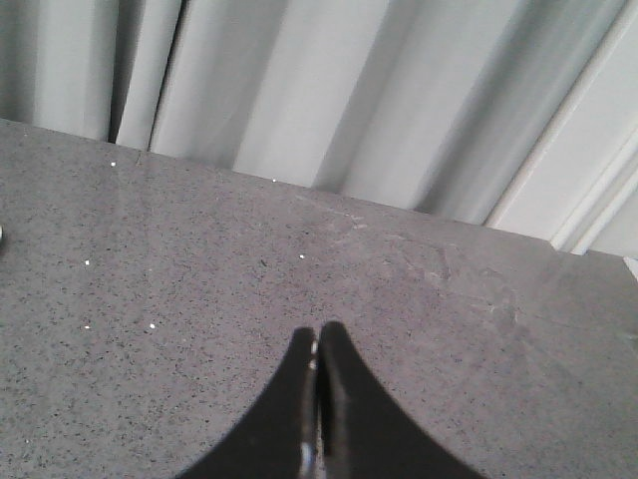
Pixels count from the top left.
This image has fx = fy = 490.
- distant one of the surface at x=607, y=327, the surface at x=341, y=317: The surface at x=607, y=327.
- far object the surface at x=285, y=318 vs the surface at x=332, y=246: The surface at x=332, y=246.
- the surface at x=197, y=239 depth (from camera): 22.0 inches.
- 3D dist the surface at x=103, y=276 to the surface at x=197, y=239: 4.6 inches.
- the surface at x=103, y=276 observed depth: 18.5 inches.
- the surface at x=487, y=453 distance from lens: 17.7 inches.
